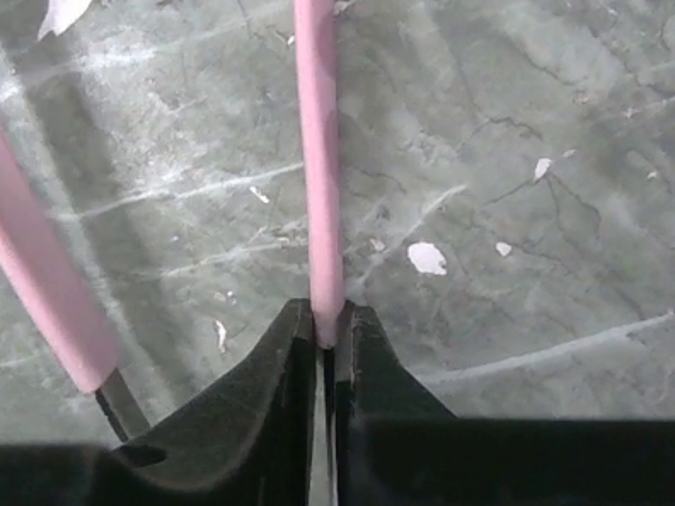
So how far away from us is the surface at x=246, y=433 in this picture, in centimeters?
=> Estimated at 8.4 cm.
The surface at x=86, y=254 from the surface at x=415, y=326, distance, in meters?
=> Best guess: 0.071 m.
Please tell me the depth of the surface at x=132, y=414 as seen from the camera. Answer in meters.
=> Estimated at 0.161 m.
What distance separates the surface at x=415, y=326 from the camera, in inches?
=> Roughly 6.0 in.
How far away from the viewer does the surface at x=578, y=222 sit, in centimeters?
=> About 14.3 cm.
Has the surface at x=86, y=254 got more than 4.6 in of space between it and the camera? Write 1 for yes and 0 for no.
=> 1
